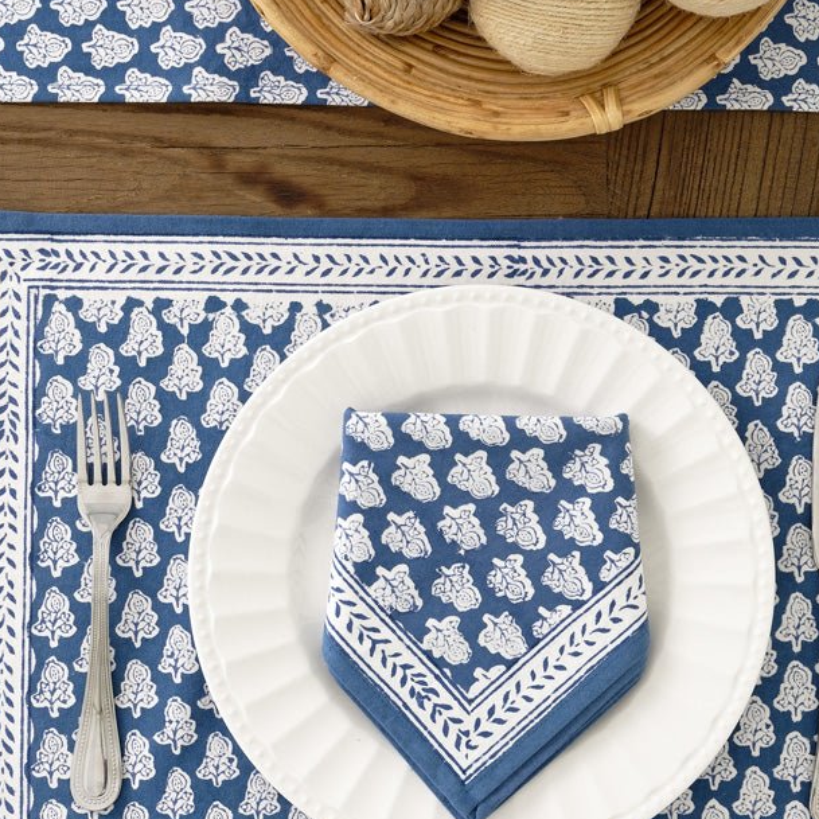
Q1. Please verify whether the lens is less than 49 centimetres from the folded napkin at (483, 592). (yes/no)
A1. no

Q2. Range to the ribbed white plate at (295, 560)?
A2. Depth: 85.1 centimetres.

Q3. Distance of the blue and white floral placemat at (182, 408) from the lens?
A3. Looks like 87.3 centimetres.

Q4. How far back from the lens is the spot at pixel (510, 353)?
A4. It's 84.4 centimetres away.

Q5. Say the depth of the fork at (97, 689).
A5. Approximately 86.1 centimetres.

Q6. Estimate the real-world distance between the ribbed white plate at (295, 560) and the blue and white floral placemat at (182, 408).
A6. Approximately 9.2 centimetres.

